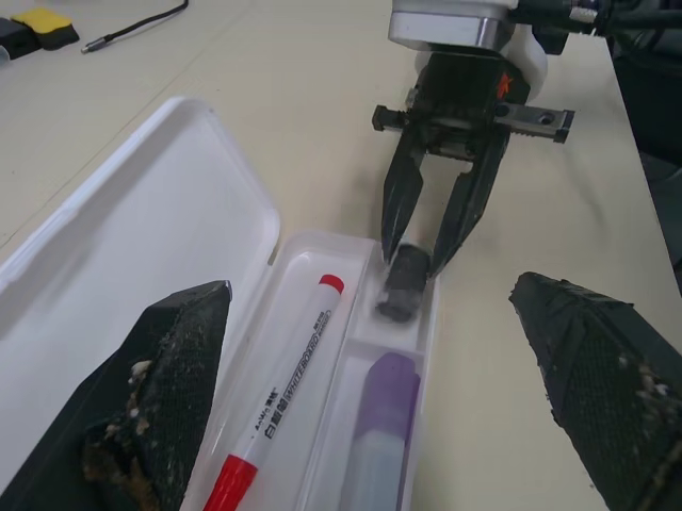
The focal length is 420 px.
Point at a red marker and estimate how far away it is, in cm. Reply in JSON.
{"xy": [245, 460], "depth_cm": 17.1}
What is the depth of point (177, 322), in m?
0.074
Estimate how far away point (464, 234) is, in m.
0.200
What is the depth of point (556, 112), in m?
0.170
